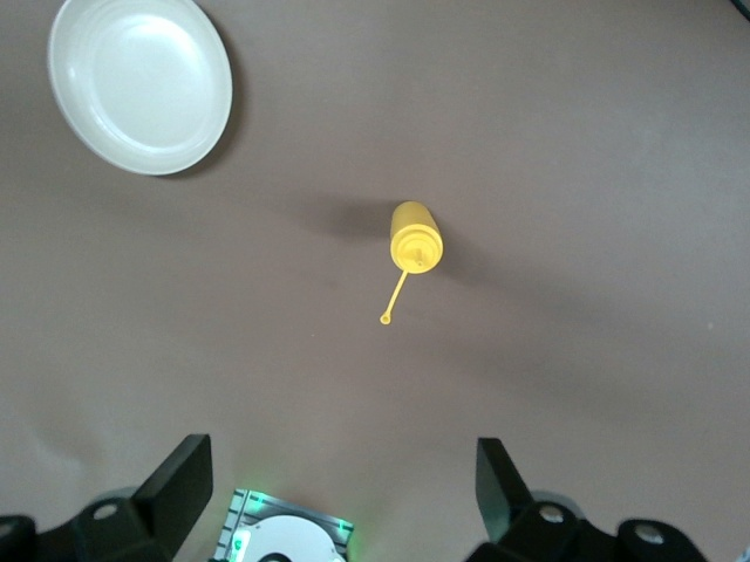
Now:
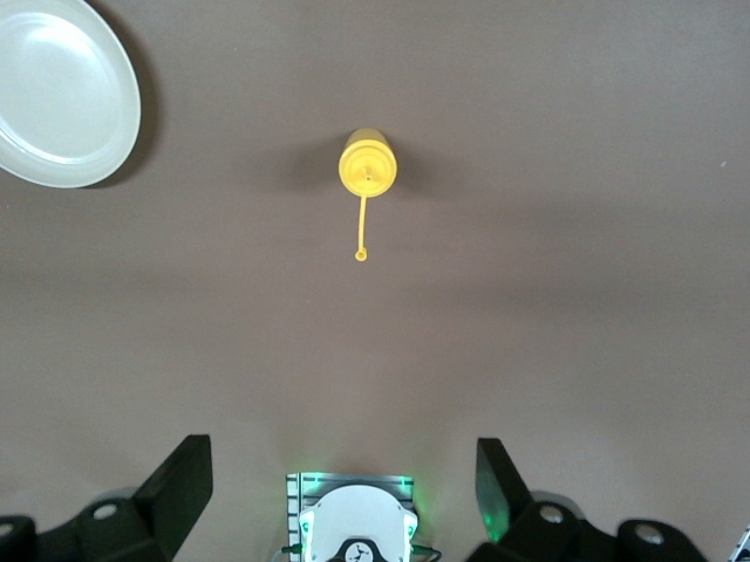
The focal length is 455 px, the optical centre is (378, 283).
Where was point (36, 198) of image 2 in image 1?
[98, 169]
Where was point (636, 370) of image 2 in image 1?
[587, 484]
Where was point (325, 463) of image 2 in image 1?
[274, 487]
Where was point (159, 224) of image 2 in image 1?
[202, 226]
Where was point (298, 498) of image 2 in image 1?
[238, 514]
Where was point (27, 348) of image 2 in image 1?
[33, 298]
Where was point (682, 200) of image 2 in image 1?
[669, 347]
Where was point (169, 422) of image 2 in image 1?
[142, 406]
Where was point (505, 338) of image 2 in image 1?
[480, 421]
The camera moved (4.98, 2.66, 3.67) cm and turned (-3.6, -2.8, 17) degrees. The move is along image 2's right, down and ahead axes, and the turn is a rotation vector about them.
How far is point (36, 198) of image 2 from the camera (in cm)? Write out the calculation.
Match in image 1: (98, 169)
Lens distortion: small
With the camera's turn undone = (98, 169) rotated by (3.6, 2.8, -17) degrees = (100, 225)
Parallax in x = 100 - 36 = 64 px
Pixels from centre = 100 - 378 = -278 px
Depth = (focal length * move right - pixels from centre * move ahead) / parallax = (455 * 4.98 - (-278) * 3.67) / 64 = (2265.9 - (-1020.26)) / 64 = 3286.16 / 64 = 51.3 cm
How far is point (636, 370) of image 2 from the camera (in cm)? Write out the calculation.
Match in image 1: (587, 484)
Lens distortion: small
With the camera's turn undone = (587, 484) rotated by (3.6, 2.8, -17) degrees = (656, 383)
Parallax in x = 656 - 636 = 20 px
Pixels from centre = 656 - 378 = 278 px
Depth = (focal length * move right - pixels from centre * move ahead) / parallax = (455 * 4.98 - 278 * 3.67) / 20 = (2265.9 - 1020.26) / 20 = 1245.64 / 20 = 62.3 cm
